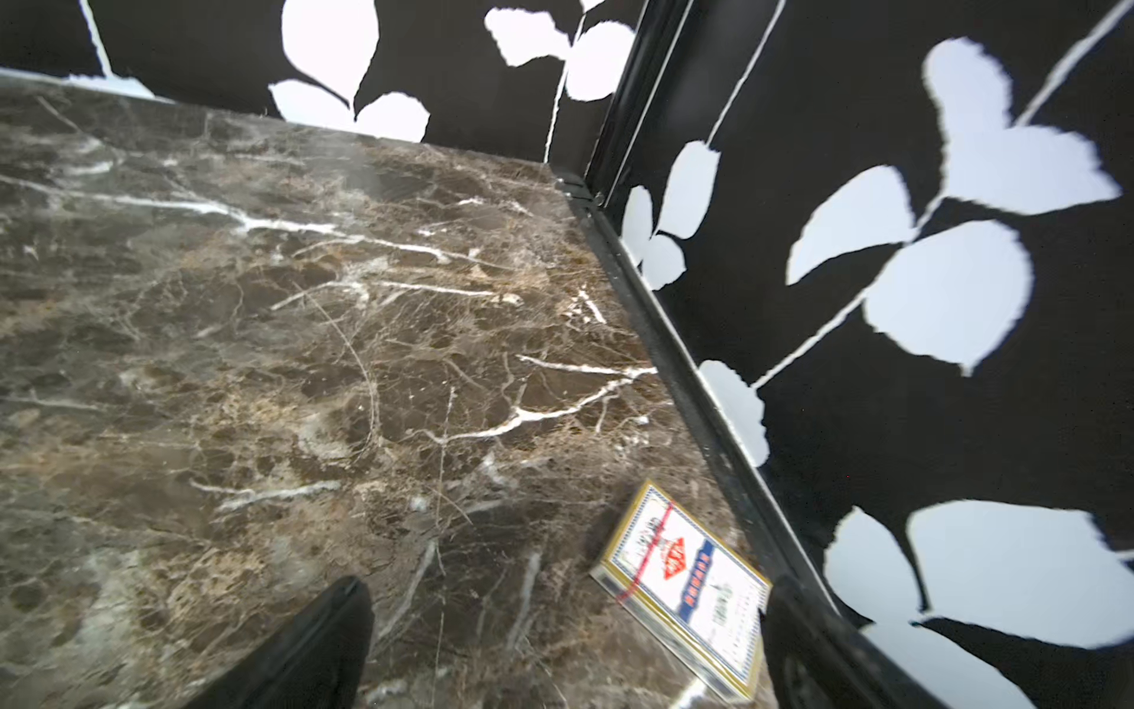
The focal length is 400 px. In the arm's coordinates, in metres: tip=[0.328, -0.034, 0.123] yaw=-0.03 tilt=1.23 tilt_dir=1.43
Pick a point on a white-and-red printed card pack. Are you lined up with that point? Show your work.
White-and-red printed card pack: at (680, 590)
Going straight down, the gripper lands at: (487, 665)
Error right in the picture ≈ 0.092 m
Error up in the picture ≈ 0.032 m
Picture right, in the arm's axes = (cos(yaw), sin(yaw)) = (cos(-0.03), sin(-0.03)) = (1.000, -0.030)
Picture up, in the arm's axes = (-sin(yaw), cos(yaw)) = (0.030, 1.000)
Move = error right × picture right + error up × picture up = 0.092 × (1.000, -0.030) + 0.032 × (0.030, 1.000) = (0.093, 0.029) m
New position = tip + move = (0.328, -0.034) + (0.093, 0.029) = (0.421, -0.005) m
Length of the move = √(0.093² + 0.029²) = 0.097 m
Lined up (within 0.02 m)? 0.097 ≥ 0.02, so no
